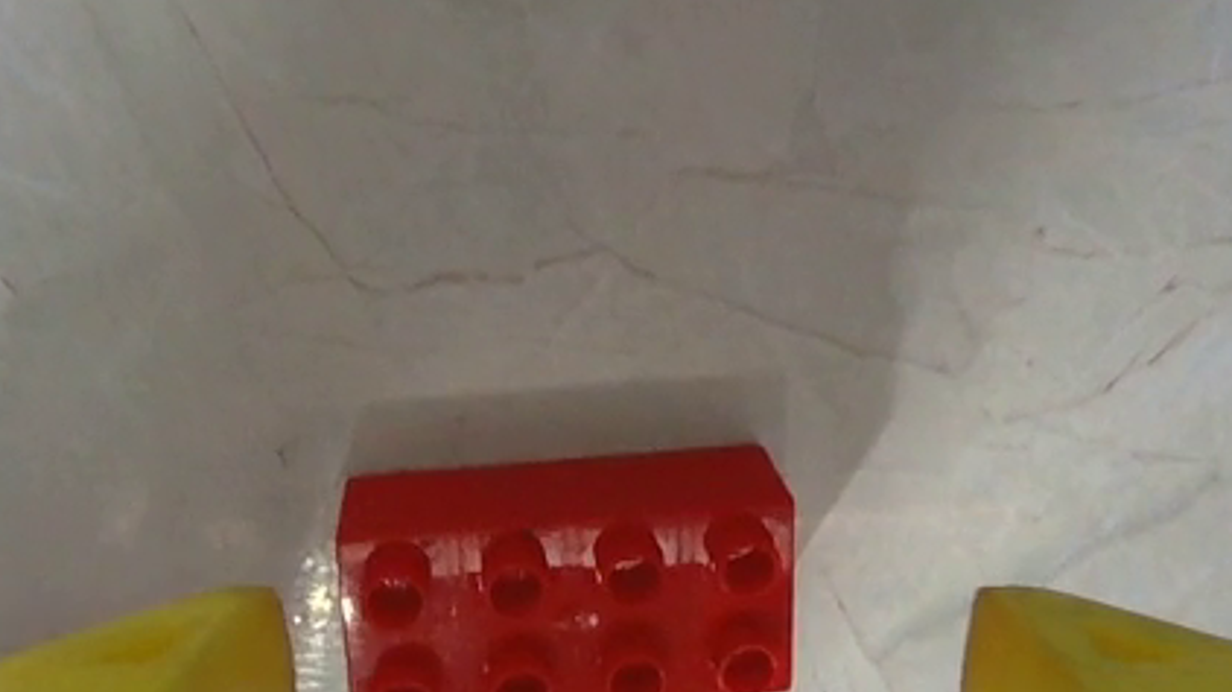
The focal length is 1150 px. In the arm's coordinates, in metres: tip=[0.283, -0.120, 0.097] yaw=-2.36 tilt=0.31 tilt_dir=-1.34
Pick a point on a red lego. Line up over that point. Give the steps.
Red lego: pixel (526, 591)
Going straight down, the gripper lands at: (533, 354)
Gap right in the picture ≈ -0.004 m
Gap up in the picture ≈ -0.028 m
Picture right, in the arm's axes = (cos(yaw), sin(yaw)) = (cos(-2.36), sin(-2.36)) = (-0.710, -0.704)
Picture up, in the arm's axes = (-sin(yaw), cos(yaw)) = (0.704, -0.710)
Move = gap right × picture right + gap up × picture up = -0.004 × (-0.710, -0.704) + (-0.028) × (0.704, -0.710) = (-0.017, 0.023) m
Goal = tip + move = (0.283, -0.120) + (-0.017, 0.023) = (0.266, -0.097) m
Length of the move = √((-0.017)² + 0.023²) = 0.029 m
Lined up to begin with (within 0.02 m)? 0.029 ≥ 0.02, so no
